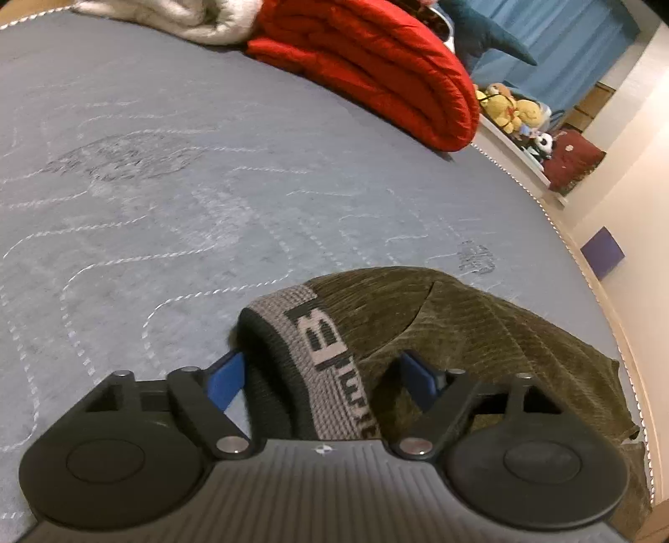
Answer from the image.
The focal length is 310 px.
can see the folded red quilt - true
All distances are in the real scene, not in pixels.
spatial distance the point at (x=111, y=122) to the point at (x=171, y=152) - 83 millimetres
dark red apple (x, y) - can't see any dark red apple
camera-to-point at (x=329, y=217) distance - 294 millimetres
